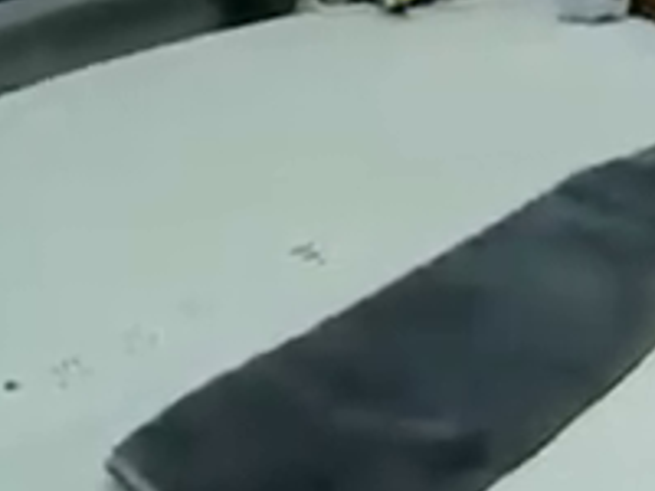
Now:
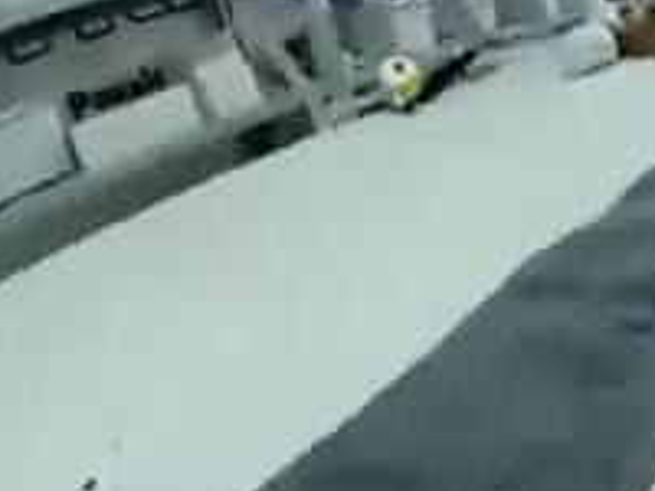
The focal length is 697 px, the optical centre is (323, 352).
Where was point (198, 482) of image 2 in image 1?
[79, 455]
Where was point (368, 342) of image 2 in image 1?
[281, 319]
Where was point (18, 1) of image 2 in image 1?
out of view
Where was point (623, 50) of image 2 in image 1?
[635, 8]
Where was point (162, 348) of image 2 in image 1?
[75, 262]
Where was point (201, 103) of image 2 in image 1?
out of view
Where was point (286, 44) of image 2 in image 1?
out of view
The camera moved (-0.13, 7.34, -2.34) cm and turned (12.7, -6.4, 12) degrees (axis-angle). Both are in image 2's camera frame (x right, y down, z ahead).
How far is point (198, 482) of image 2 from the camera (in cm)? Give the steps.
In image 1: (79, 455)
Lens distortion: too large to triangulate
Depth by eye ≈ 32.4 cm
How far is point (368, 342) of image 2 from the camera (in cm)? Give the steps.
In image 1: (281, 319)
Lens distortion: small
Without the rotation = (281, 319) rotated by (-12.7, 6.4, -12) degrees = (369, 475)
Disparity in y = 475 − 342 = 133 px
Pixels from centre = 475 − 352 = 123 px
Depth = (focal length × move down − pixels from centre × move ahead) ÷ disparity = (697 × 7.34 − 123 × (-2.34)) ÷ 133 = (5115.98 − (-287.82)) ÷ 133 = 5403.8 ÷ 133 = 40.6 cm
